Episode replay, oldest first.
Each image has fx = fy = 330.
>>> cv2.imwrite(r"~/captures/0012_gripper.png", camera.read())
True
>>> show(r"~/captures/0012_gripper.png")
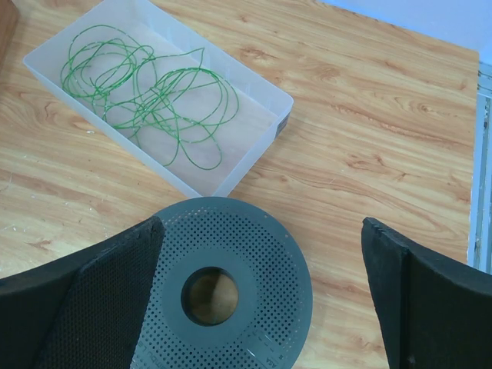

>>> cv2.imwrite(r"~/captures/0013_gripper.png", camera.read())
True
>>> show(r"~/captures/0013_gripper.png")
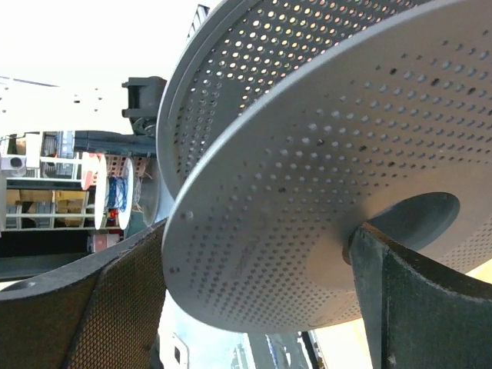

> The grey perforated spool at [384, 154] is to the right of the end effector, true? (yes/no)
Yes
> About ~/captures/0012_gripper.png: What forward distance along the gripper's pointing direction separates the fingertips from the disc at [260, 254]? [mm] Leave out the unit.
79
